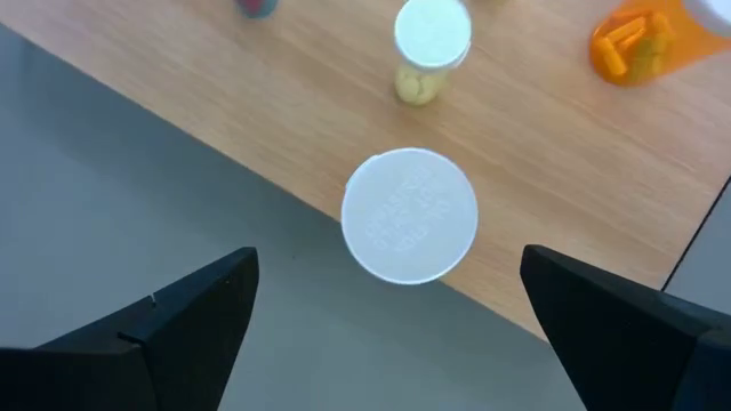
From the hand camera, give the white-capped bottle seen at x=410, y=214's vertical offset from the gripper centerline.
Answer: 1 centimeter up
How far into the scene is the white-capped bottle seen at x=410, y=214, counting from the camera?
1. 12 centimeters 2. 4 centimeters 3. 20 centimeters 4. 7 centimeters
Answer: 1.
